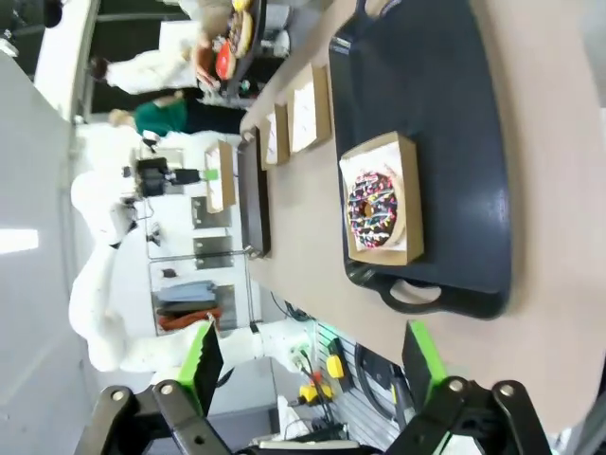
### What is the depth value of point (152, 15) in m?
3.72

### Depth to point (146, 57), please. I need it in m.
2.03

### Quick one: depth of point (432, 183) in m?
0.35

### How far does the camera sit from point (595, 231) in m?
0.19

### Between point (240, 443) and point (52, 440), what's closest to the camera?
point (52, 440)

